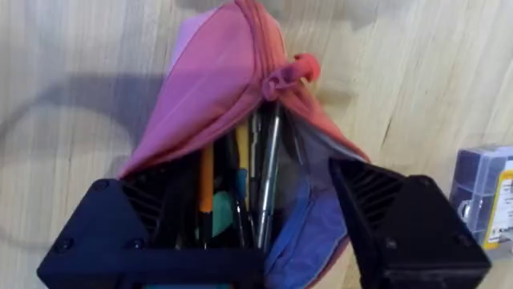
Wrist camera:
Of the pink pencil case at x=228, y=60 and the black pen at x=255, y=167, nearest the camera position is the pink pencil case.
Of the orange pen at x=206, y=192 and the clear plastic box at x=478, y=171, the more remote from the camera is the clear plastic box.
